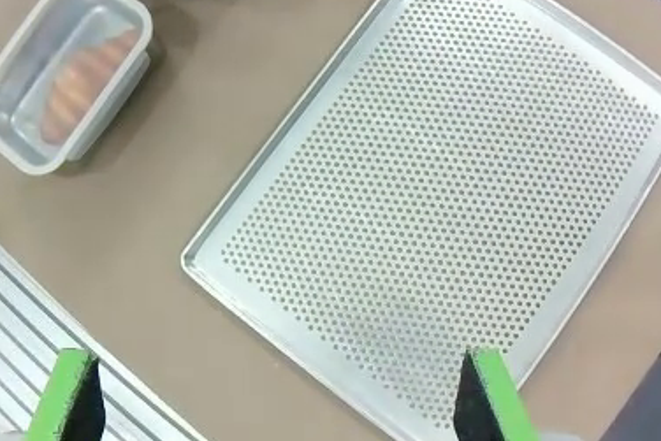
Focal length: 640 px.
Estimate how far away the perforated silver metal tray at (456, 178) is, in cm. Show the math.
True size: about 30.7 cm
Edge pixels: (308, 91), (579, 297)
Size in the image = sqrt((579 - 308)^2 + (297 - 91)^2) = 340 px
Distance from the camera = focal length * true size / size in the image = 640 * 30.7 / 340 = 57.8 cm
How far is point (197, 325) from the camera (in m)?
0.57
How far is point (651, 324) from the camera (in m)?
0.49
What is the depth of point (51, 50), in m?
0.63
